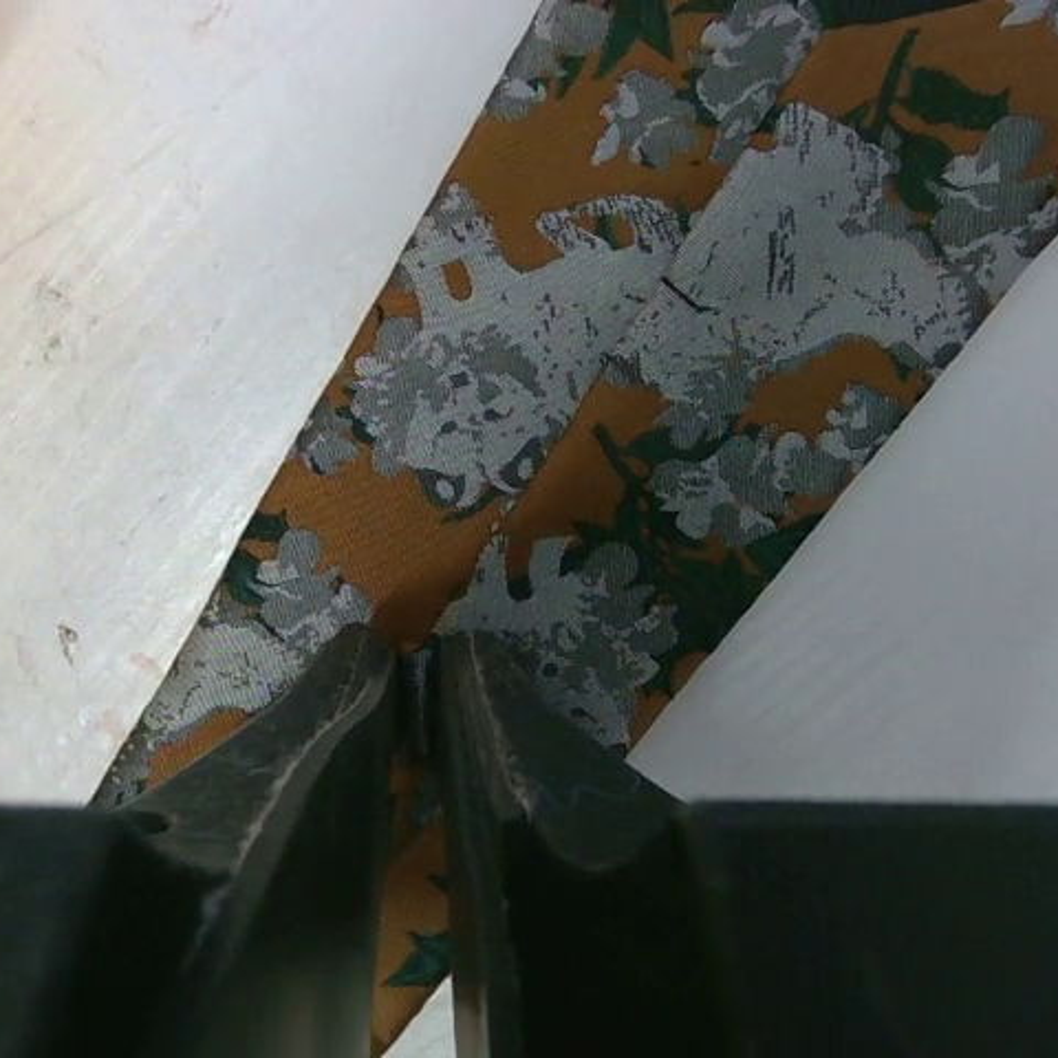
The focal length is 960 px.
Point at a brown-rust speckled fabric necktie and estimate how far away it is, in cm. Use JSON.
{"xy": [761, 186], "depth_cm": 13.2}
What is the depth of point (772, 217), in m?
0.132
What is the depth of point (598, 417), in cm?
14.0
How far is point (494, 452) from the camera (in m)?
0.144
